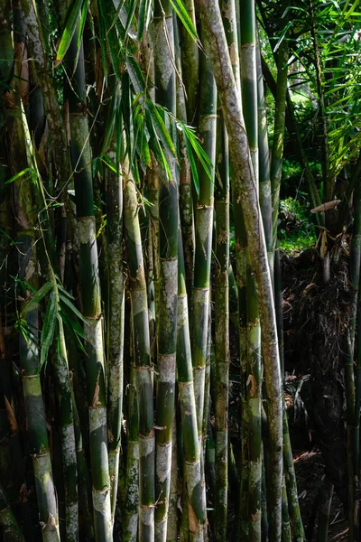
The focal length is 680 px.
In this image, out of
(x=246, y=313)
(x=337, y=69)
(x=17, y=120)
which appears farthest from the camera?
(x=337, y=69)

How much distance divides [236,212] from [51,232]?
48 cm

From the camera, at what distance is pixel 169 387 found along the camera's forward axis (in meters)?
1.61

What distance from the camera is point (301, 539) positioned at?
2.44 metres

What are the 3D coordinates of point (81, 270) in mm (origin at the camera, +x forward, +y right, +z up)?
(1522, -223, 1)

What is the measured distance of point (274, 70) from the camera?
3.68m

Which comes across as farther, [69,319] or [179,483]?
[179,483]

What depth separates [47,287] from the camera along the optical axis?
1500 millimetres

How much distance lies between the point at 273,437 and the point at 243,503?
325mm

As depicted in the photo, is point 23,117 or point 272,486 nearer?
point 23,117

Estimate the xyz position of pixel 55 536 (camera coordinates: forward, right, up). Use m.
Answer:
(1.62, -0.30, -0.64)

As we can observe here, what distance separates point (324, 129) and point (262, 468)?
126cm

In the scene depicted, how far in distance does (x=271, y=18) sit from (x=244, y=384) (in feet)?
4.86

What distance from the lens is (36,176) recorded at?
4.84 ft

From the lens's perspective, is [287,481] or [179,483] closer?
[179,483]

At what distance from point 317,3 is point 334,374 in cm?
141

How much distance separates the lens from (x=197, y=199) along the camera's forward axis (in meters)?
1.66

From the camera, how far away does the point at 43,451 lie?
1607 mm

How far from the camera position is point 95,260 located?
1.52m

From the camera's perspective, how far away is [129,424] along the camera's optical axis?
1.74 meters

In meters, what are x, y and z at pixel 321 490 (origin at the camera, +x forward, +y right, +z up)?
(2.90, 0.61, -0.94)

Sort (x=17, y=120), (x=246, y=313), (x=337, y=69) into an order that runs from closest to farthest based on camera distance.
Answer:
(x=17, y=120), (x=246, y=313), (x=337, y=69)

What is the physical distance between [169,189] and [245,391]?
711 millimetres
